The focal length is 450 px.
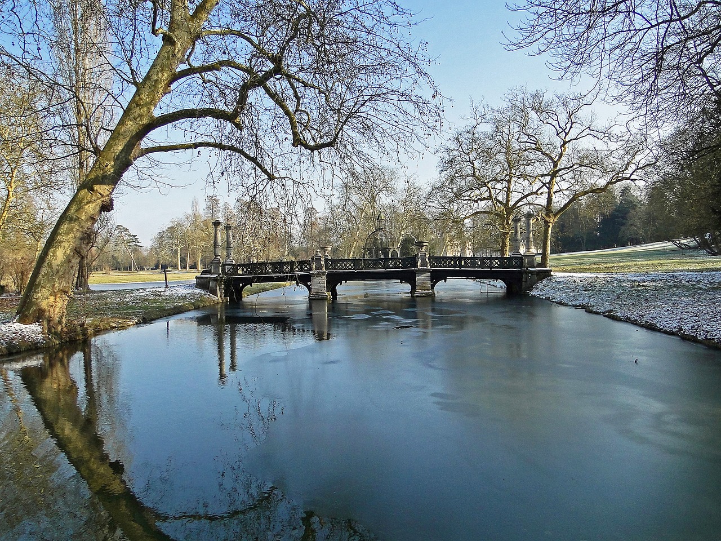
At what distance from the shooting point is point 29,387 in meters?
7.69

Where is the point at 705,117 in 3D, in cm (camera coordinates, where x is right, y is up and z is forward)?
(815, 361, 1059)

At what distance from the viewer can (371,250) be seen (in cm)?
5694

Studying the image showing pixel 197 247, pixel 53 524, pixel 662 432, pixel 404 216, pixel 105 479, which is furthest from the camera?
pixel 197 247

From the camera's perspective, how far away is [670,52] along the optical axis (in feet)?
27.4

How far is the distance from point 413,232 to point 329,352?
40286 millimetres

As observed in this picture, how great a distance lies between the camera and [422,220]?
111ft

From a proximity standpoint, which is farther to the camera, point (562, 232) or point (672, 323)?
point (562, 232)

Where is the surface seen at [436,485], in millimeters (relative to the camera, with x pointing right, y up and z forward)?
(690, -1943, 4051)

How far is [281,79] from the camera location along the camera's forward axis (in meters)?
10.8

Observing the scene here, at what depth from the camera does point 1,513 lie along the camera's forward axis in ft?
11.8

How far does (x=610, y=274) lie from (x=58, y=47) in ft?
101

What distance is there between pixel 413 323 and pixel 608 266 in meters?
30.5

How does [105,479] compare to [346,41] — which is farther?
[346,41]

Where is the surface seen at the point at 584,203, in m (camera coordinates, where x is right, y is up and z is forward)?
(17.69, 5.28, 35.41)

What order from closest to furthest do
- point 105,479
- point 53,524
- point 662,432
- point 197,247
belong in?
point 53,524
point 105,479
point 662,432
point 197,247

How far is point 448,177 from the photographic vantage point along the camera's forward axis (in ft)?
108

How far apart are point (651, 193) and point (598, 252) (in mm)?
40142

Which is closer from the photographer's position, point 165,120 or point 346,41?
point 346,41

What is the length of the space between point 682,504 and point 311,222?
7.29 meters

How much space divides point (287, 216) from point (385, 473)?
6.13 meters

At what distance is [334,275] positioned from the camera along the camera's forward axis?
28672 mm

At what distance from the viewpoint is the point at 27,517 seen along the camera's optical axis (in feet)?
11.6
